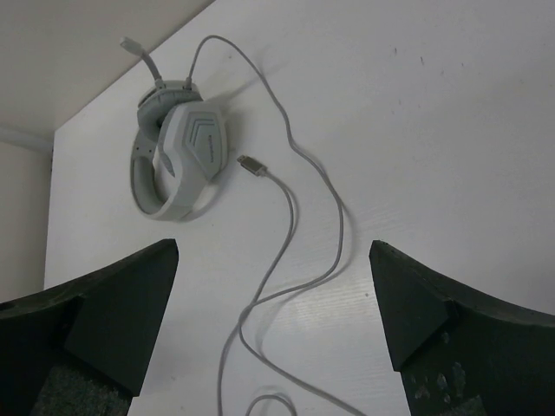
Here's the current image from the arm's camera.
> how far forward along the gripper's pointing direction is the padded ear cup at [154, 108] relative to the finger tips
Give it in inches. Answer in a sentence.
The approach-axis offset between the TCP and the padded ear cup at [154, 108] is 13 inches.
> What's the distance between the gripper's fingertips and the headphones, in inches? Answer in a sentence.
The distance separating the headphones from the fingertips is 13 inches.
> Looking down from my wrist, is the padded ear cup at [154, 108] off to my left? Yes or no?
Yes.
